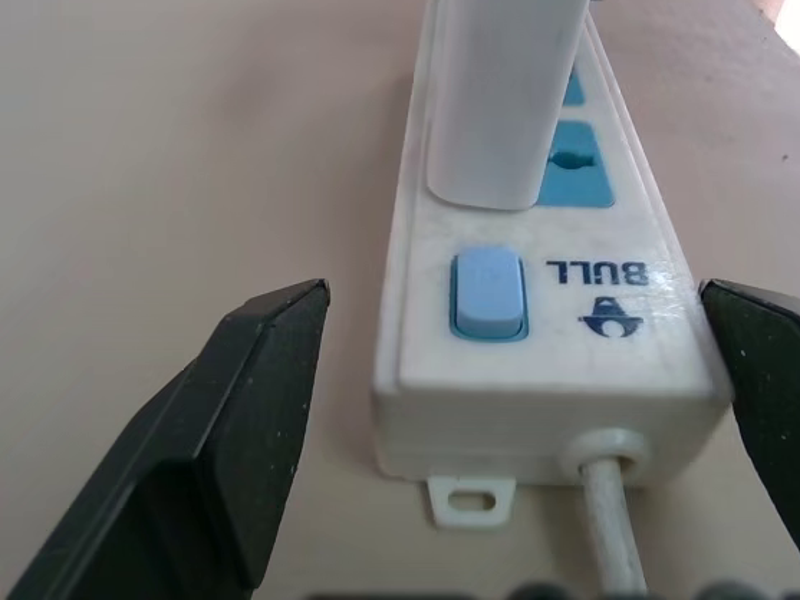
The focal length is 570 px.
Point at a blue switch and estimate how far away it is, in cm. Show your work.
Position in the image: (487, 293)
Edge pixels: (451, 293), (524, 293)
Apparent span = 524 − 451 = 73 px
Actual span ≈ 1.2 cm
Distance = focal length × actual span ÷ apparent span = 570 × 1.2 ÷ 73 = 9.4 cm
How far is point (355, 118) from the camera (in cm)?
19.6
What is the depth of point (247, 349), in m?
0.070
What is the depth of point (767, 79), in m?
0.238
